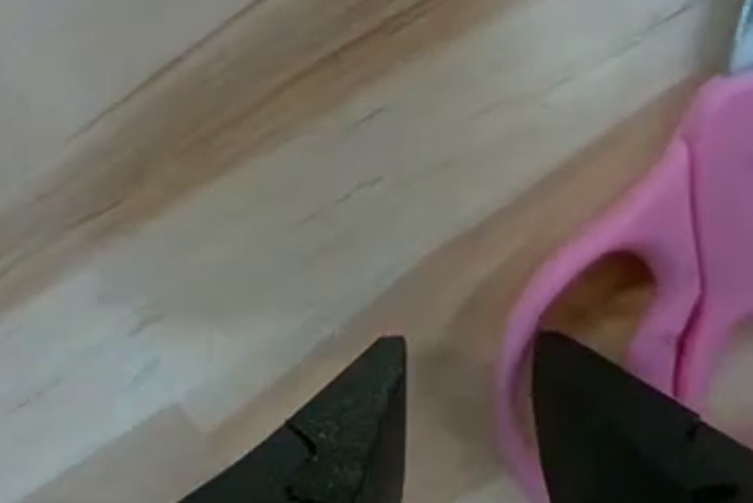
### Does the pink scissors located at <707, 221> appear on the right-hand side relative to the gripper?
yes

